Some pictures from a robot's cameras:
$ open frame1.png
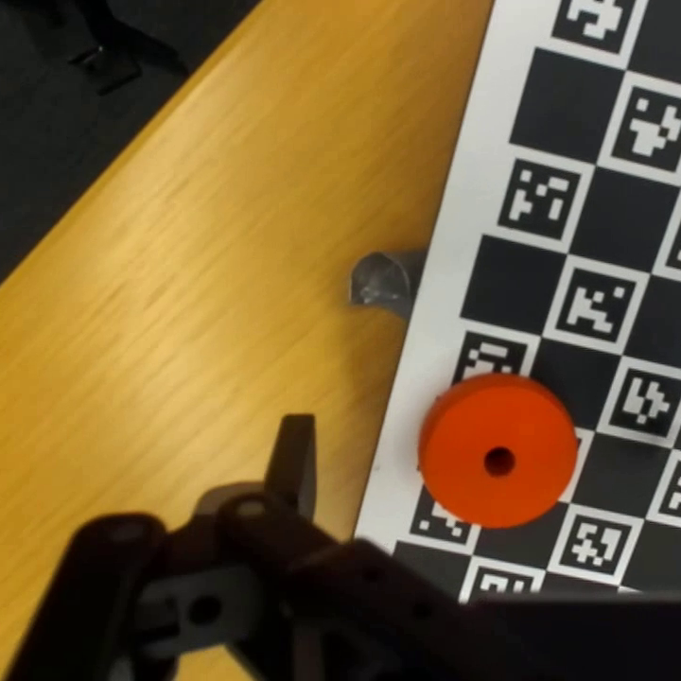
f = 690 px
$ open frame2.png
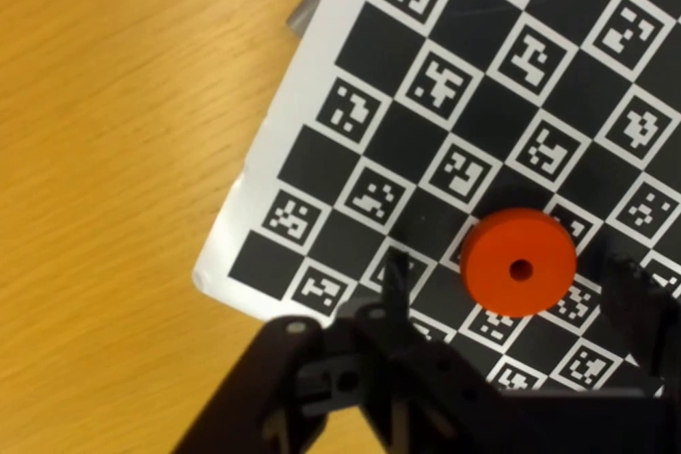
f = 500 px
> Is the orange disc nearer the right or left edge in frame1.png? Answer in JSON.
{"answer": "right"}
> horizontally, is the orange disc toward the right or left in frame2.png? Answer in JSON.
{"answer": "right"}
